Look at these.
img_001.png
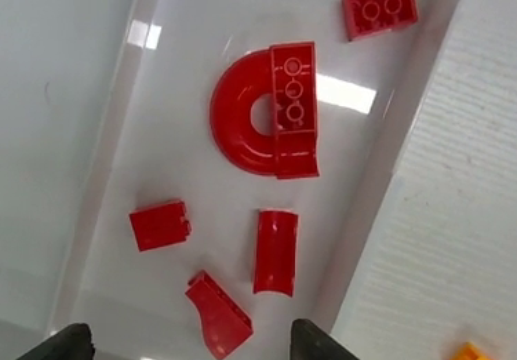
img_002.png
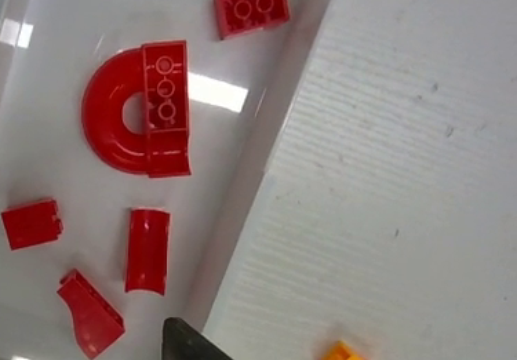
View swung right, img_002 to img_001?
no
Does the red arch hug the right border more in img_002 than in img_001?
no
